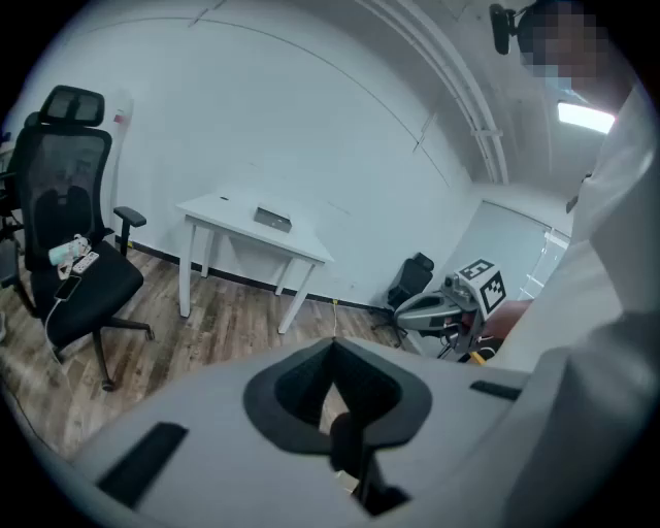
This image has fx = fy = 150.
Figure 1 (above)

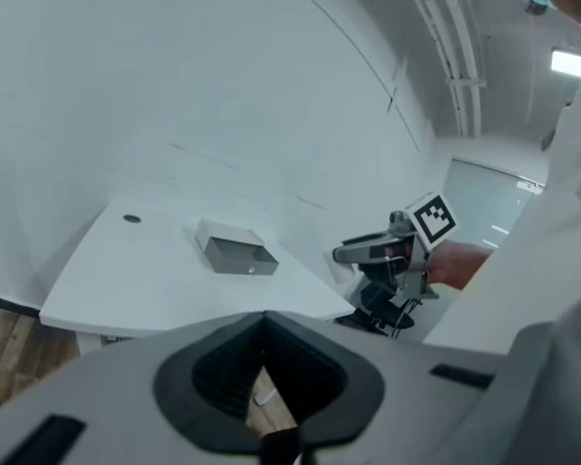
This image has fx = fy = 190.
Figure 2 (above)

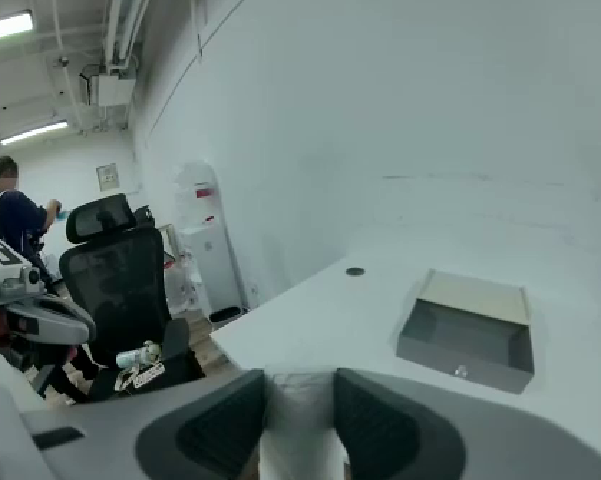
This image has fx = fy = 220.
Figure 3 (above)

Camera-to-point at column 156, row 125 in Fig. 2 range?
Around 0.52 m.
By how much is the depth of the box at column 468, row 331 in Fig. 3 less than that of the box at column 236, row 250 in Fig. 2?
0.32 m.
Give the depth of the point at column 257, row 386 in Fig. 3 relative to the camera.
Around 0.08 m.
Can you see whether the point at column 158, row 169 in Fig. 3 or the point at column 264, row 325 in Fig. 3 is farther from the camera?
The point at column 158, row 169 in Fig. 3.
